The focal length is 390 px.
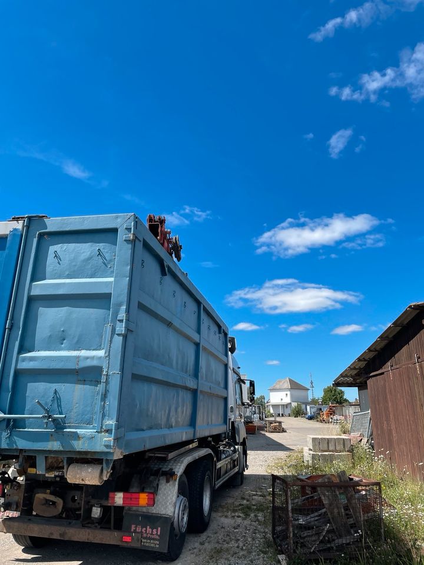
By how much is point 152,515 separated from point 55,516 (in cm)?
99

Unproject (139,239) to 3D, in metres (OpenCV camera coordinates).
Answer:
(-0.74, -0.43, 3.96)

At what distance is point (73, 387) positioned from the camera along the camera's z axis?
11.6 ft

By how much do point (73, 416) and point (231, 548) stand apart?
3138 millimetres

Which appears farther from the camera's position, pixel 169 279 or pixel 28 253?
pixel 169 279

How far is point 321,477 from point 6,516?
389 centimetres

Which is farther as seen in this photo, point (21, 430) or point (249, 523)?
point (249, 523)

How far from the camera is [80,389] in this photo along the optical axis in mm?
3496

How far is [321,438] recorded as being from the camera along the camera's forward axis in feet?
31.8

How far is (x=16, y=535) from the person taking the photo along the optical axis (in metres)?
4.48

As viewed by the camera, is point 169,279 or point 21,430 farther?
point 169,279

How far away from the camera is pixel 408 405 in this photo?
25.7 feet

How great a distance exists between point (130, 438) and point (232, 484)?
667 centimetres

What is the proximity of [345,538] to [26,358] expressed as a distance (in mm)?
4012

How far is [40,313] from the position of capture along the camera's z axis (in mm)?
3828

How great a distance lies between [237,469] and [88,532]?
5.48 m

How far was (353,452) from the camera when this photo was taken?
9875 millimetres

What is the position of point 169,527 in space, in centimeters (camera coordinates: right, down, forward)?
(-43, 252, 401)

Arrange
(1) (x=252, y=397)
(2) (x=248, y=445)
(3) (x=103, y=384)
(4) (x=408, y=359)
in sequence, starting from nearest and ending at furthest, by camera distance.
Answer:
1. (3) (x=103, y=384)
2. (4) (x=408, y=359)
3. (1) (x=252, y=397)
4. (2) (x=248, y=445)

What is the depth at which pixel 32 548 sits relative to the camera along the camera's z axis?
192 inches

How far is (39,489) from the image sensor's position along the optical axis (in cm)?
404

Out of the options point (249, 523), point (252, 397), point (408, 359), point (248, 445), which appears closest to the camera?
point (249, 523)

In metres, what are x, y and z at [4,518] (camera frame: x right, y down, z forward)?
(-2.14, 2.43, 4.01)
